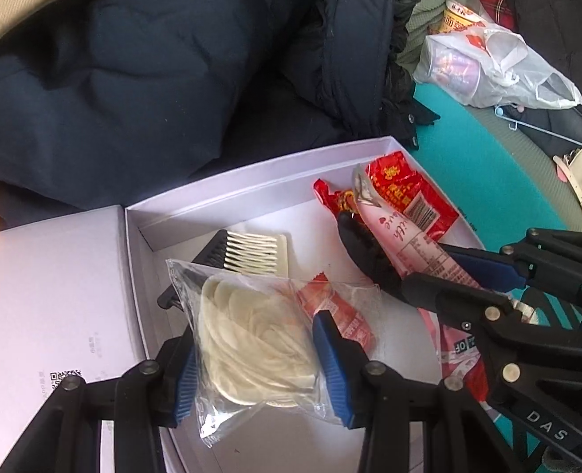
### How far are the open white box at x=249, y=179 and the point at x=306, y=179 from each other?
about 4.8 centimetres

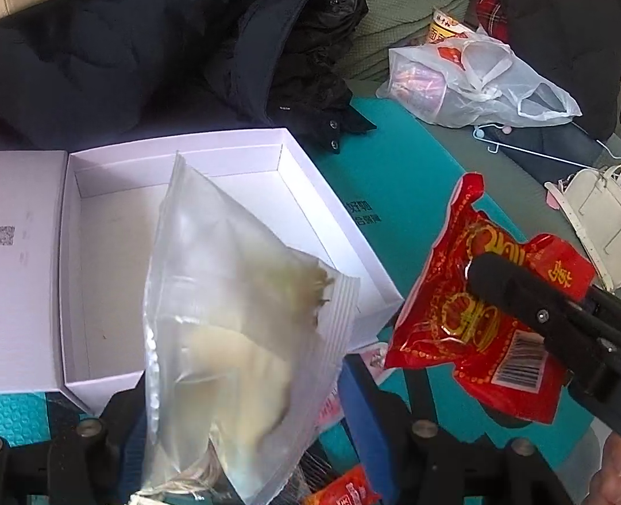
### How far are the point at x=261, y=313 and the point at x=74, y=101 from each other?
about 28.0 centimetres

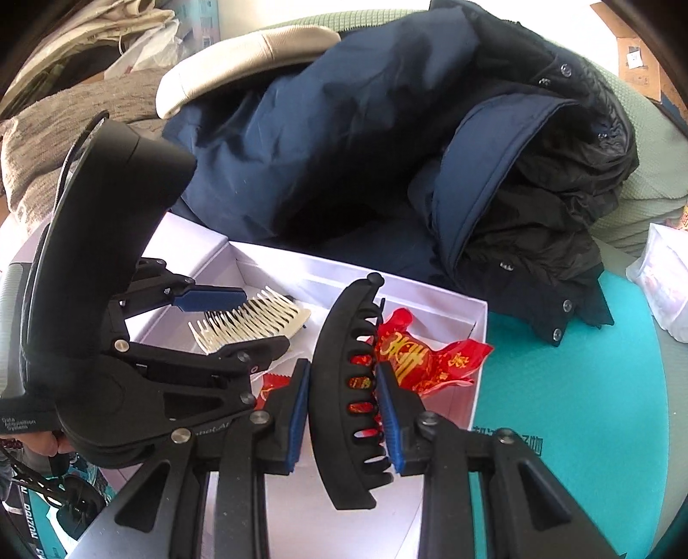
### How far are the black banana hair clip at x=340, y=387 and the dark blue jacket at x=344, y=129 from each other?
about 13.6 centimetres

